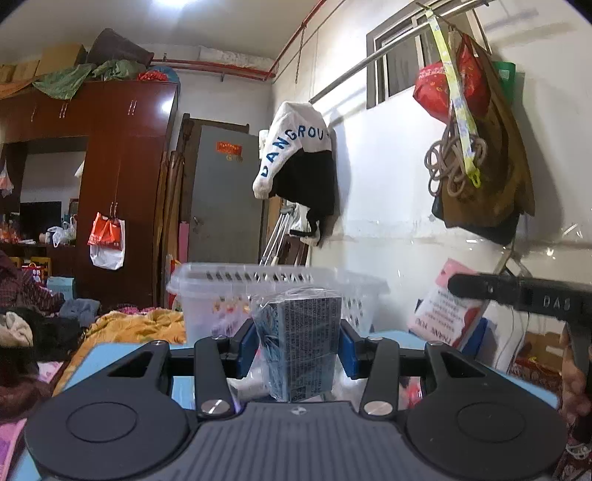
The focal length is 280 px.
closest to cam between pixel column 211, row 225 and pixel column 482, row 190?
pixel column 482, row 190
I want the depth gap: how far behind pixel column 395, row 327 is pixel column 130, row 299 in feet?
3.5 ft
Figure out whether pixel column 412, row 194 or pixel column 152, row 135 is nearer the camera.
pixel column 412, row 194
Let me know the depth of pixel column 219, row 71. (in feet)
8.5 ft
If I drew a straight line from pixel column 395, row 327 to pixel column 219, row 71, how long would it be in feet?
10.6 ft
